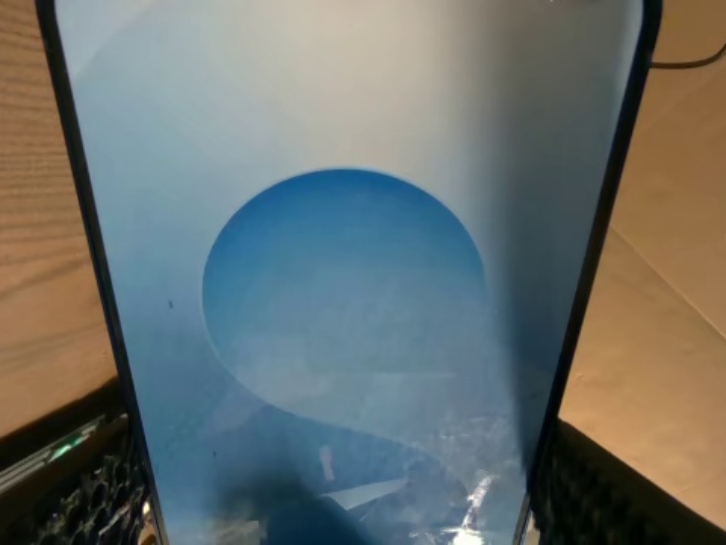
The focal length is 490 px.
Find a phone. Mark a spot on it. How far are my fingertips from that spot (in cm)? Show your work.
Where the fingertips would meet: at (342, 447), depth ~ 9.5 cm
Phone: at (348, 158), depth ~ 6.6 cm
Forward = object depth - fingertip depth = 6.6 - 9.5 = -2.9 cm
Right of the fingertips ~ 0.1 cm
Down from the fingertips ~ -4.9 cm
Distance = sqrt(forward**2 + right**2 + down**2) = sqrt((-2.9)**2 + 0.1**2 + (-4.9)**2) = 5.7 cm
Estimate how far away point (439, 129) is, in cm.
6.5
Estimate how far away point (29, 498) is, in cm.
6.2
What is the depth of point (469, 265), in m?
0.072
